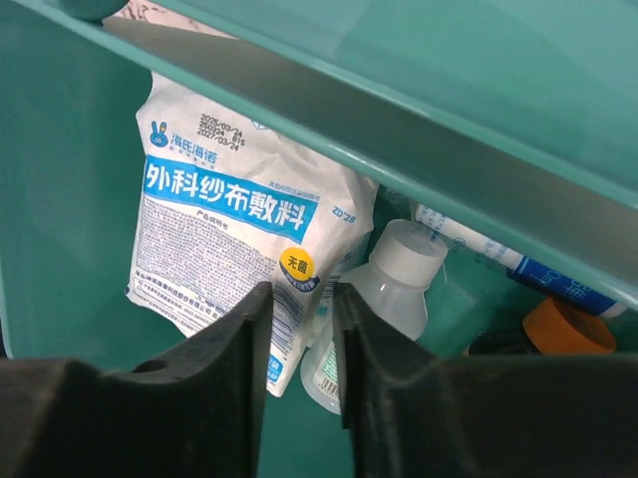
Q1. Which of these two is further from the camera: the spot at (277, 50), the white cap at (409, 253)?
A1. the white cap at (409, 253)

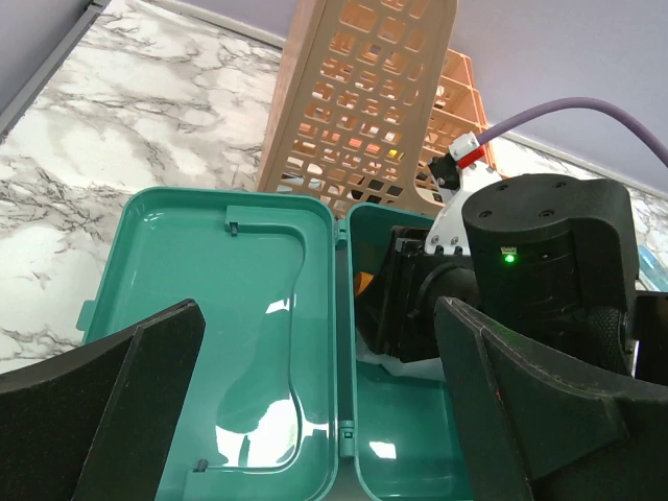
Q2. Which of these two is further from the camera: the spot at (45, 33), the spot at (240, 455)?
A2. the spot at (45, 33)

